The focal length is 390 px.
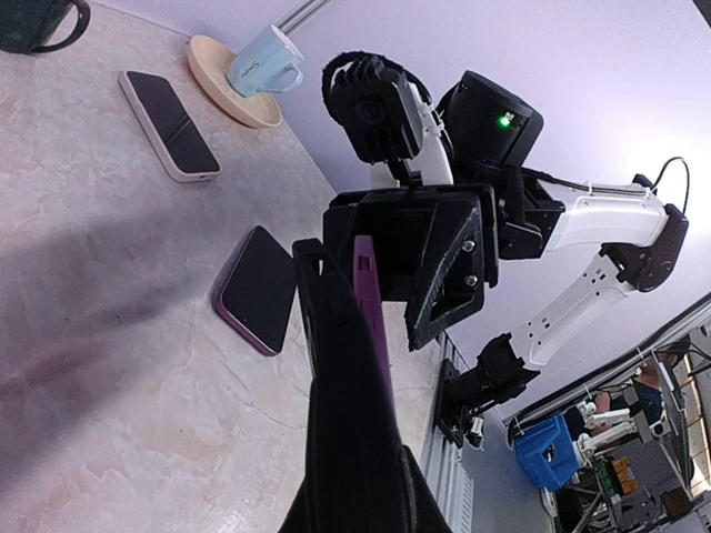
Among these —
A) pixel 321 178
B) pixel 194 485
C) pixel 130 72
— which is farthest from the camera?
pixel 321 178

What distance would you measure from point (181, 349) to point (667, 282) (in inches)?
34.79

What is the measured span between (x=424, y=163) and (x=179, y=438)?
0.713ft

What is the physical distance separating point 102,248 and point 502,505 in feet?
2.173

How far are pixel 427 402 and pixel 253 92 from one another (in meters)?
0.546

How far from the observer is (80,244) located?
212mm

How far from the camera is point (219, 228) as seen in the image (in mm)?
359

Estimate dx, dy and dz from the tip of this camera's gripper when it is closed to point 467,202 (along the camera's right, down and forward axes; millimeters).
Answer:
(54, -83, 97)

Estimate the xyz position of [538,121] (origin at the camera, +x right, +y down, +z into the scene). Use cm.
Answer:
(13.7, -11.0, 26.1)

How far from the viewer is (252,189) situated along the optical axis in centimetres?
45.7

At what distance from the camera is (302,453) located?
0.281 meters

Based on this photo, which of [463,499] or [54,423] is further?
[463,499]

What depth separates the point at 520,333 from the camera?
57.3 cm

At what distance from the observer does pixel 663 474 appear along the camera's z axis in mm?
2609

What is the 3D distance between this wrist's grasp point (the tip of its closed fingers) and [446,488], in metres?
0.414

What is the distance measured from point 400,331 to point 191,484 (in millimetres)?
443

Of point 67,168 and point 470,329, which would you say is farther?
point 470,329

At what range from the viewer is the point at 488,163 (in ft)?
0.879

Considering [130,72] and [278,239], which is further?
[278,239]

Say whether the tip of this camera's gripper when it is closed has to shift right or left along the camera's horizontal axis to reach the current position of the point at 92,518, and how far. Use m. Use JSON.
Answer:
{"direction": "left", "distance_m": 0.127}

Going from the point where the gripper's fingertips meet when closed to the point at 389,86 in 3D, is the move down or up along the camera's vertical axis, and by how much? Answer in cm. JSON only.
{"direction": "up", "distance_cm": 13.3}

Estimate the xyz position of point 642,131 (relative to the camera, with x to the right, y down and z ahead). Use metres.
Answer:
(0.569, -0.270, 0.605)

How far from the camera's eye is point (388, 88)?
166 millimetres

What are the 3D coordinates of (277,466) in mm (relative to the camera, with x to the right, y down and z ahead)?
(-57, 143, 252)

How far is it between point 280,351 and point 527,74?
0.678 metres

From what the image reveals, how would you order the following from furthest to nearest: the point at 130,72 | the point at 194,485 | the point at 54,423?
1. the point at 130,72
2. the point at 194,485
3. the point at 54,423

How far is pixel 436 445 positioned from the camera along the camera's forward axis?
480 millimetres
